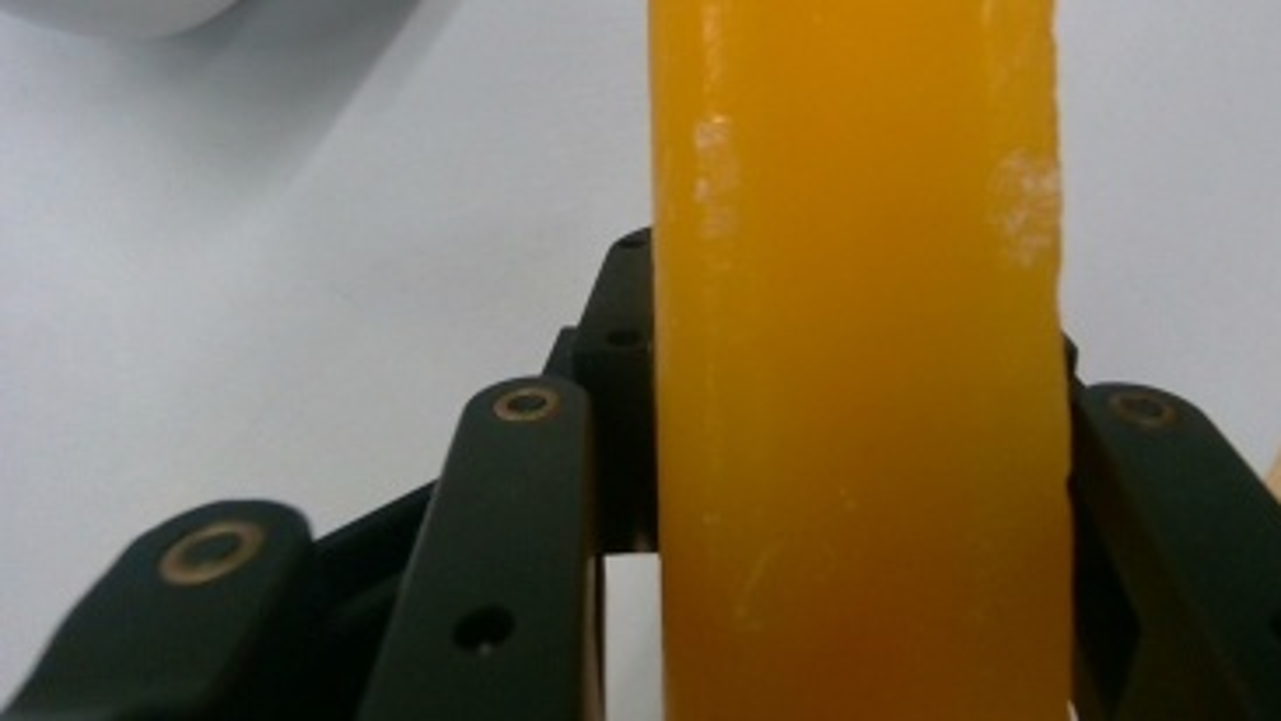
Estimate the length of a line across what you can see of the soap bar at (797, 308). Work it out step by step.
Real span ≈ 3.7 cm
Edges: (655, 311), (1054, 304)
Span in pixels = sqrt((1054 - 655)^2 + (311 - 304)^2) = 399 px
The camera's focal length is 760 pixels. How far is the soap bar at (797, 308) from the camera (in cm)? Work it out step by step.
Depth = focal length * real span / span in pixels = 760 * 3.7 / 399 = 7.0 cm
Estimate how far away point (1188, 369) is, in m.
0.192
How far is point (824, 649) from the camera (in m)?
0.069
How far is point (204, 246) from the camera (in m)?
0.186
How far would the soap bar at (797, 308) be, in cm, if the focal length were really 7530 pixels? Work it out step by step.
Depth = focal length * real span / span in pixels = 7530 * 3.7 / 399 = 69.8 cm
